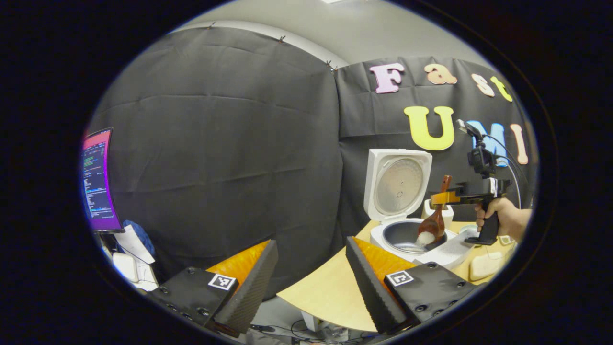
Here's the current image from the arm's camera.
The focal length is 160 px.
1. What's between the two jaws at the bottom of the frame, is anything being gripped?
Nothing, the jaws are open and empty.
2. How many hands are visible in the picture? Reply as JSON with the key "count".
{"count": 1}
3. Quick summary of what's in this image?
A fisheye view past two gripper jaws shows a table with an open white rice cooker, a hand using a handheld device to hold a brown item over it, and colorful letters on a black curtain behind.
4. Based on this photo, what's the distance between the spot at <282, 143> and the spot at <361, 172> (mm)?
Roughly 613 mm
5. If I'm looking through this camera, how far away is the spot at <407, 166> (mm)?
Roughly 421 mm
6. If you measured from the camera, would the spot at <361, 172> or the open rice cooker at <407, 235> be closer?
The open rice cooker at <407, 235>
